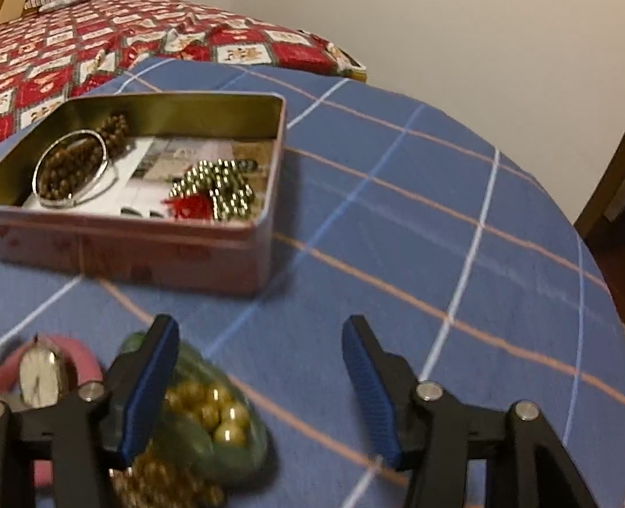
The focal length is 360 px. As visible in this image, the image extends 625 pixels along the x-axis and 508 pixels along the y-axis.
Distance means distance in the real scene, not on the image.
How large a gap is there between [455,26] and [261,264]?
1.307 metres

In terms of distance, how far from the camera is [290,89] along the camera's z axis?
0.337 meters

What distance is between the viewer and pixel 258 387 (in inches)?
5.83

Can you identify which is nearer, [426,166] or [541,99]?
[426,166]

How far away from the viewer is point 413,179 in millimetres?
263

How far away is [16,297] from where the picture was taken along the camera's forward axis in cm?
15.3

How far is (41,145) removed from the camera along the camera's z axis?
0.694 feet

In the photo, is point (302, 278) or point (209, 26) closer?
point (302, 278)

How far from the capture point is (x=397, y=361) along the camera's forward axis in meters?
0.094

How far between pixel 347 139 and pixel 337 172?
0.051 meters

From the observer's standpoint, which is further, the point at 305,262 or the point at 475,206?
the point at 475,206

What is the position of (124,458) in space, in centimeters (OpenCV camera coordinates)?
(-3.8, 4.5, 5.8)

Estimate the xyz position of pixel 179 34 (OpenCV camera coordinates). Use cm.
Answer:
(-20.4, -35.8, 46.3)

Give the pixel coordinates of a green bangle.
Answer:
[208, 445]

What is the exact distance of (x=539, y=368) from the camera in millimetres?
159

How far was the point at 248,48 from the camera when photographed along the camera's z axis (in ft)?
1.499

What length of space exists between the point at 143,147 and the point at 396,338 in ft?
0.786

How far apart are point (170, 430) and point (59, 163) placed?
207mm
